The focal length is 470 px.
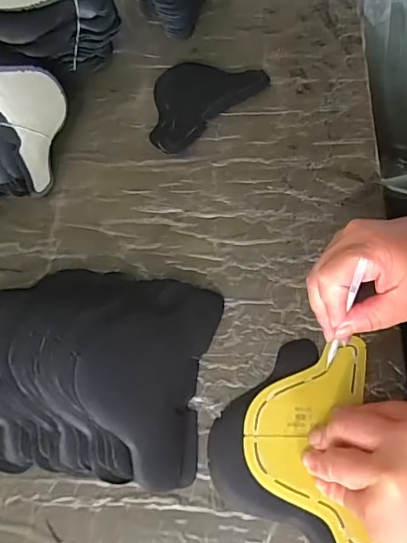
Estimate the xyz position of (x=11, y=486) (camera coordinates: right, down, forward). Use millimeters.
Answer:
(-132, 146, 379)

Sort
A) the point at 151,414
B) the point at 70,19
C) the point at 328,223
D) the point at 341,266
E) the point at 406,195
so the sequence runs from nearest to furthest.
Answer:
the point at 341,266
the point at 151,414
the point at 328,223
the point at 70,19
the point at 406,195

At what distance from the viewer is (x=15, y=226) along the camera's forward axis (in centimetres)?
45.8

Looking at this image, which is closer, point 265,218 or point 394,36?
point 265,218

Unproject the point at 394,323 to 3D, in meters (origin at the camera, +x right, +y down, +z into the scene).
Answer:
(0.130, 0.034, 0.314)

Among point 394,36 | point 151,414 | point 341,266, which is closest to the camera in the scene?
point 341,266

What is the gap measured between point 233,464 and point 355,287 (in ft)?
0.507

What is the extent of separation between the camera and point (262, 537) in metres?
0.338

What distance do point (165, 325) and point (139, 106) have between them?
0.806ft

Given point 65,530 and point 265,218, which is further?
point 265,218

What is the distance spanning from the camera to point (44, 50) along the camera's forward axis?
45.1 centimetres

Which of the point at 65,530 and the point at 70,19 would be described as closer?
the point at 65,530

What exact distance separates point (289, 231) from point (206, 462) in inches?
7.48

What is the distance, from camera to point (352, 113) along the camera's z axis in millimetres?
444

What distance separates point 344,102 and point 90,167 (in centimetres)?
26.7

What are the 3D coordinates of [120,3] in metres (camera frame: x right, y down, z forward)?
(-0.105, -0.337, 0.555)

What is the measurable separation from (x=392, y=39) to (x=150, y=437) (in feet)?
2.203

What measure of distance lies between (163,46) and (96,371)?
36.4 cm

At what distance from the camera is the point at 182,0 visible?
0.471 m

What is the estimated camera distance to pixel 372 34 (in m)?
0.662

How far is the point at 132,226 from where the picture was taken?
43.9 centimetres

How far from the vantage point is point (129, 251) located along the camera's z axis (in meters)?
0.430

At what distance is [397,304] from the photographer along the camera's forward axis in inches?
12.16
